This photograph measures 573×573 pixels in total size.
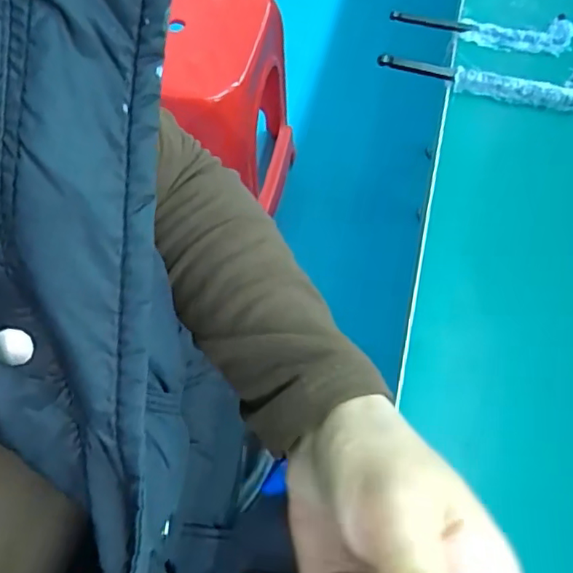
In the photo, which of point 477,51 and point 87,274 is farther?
point 477,51

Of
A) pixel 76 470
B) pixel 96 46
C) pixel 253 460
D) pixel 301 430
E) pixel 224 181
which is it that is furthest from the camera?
pixel 253 460

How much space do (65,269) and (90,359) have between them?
0.022 meters

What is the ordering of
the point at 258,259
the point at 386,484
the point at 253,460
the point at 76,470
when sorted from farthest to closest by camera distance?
the point at 253,460 → the point at 258,259 → the point at 386,484 → the point at 76,470

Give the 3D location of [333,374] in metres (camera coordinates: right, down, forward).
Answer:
(0.020, 0.038, 0.249)

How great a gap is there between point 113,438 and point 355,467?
10.4cm

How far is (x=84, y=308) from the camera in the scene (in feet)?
0.387

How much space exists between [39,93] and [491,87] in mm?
448

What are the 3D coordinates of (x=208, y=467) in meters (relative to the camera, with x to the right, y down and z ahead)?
(-0.055, 0.125, 0.392)

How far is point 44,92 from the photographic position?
0.355 ft

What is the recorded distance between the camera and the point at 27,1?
0.357 feet

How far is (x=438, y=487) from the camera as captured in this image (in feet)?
0.682

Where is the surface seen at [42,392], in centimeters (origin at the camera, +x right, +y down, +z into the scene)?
(-6.5, 2.8, 14.4)

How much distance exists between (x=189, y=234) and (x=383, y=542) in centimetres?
18.4

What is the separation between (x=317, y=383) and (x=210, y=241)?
0.103 m

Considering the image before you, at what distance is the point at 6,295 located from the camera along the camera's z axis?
126 mm

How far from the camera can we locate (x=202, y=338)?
0.294 meters

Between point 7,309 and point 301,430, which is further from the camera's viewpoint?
point 301,430

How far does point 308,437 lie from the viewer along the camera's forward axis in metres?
0.245

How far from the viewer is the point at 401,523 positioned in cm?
18.9

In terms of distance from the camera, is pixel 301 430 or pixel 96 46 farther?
pixel 301 430

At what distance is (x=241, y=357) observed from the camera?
0.277 meters

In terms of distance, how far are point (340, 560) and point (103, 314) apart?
0.155m
